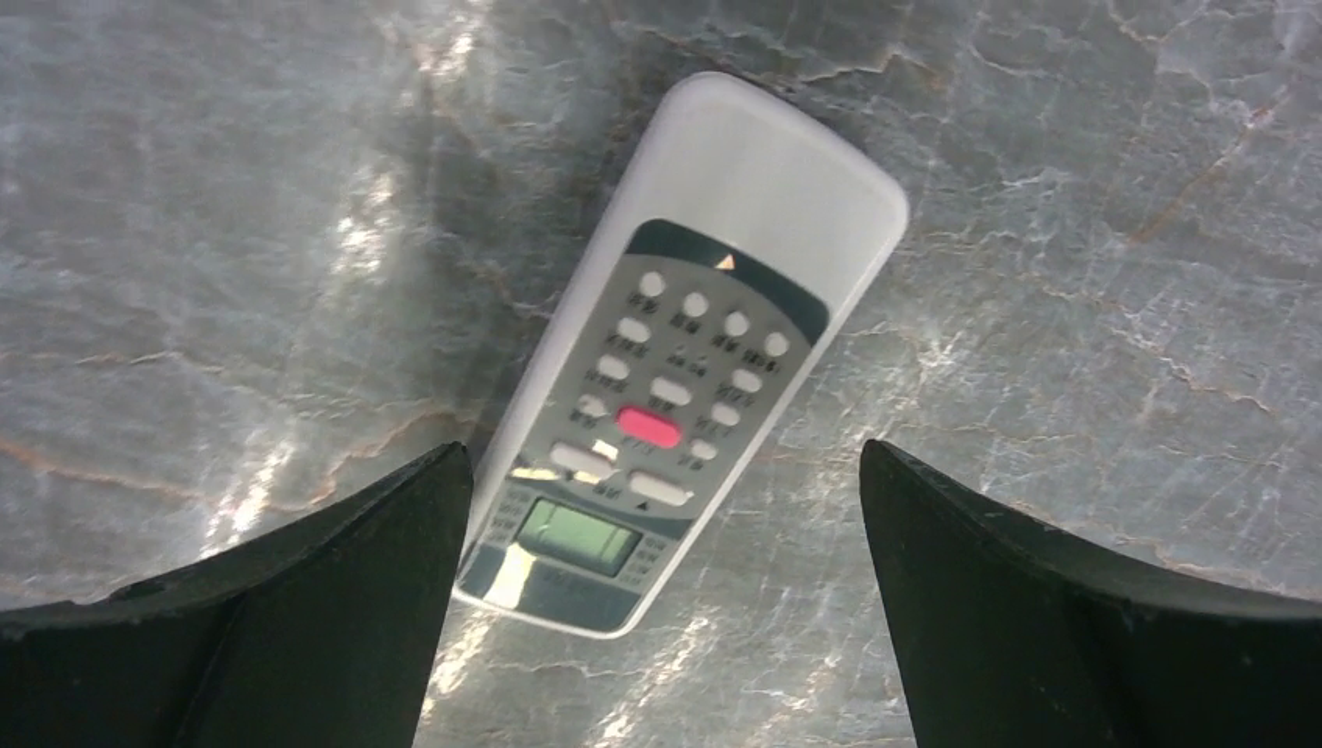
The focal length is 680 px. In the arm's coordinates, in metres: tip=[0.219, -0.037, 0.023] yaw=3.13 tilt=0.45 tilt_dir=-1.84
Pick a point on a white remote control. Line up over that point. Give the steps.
White remote control: at (755, 218)
Where the gripper would land: (662, 458)
Gap right in the picture ≈ 0.018 m
Gap up in the picture ≈ 0.052 m
Picture right, in the arm's axes = (cos(yaw), sin(yaw)) = (cos(3.13), sin(3.13)) = (-1.000, 0.012)
Picture up, in the arm's axes = (-sin(yaw), cos(yaw)) = (-0.012, -1.000)
Move = gap right · picture right + gap up · picture up = 0.018 · (-1.000, 0.012) + 0.052 · (-0.012, -1.000) = (-0.019, -0.052) m
Goal = tip + move = (0.219, -0.037) + (-0.019, -0.052) = (0.200, -0.089) m
Distance to move = √((-0.019)² + (-0.052)²) = 0.055 m
Lined up before the move (within 0.02 m)? 0.055 ≥ 0.02, so no
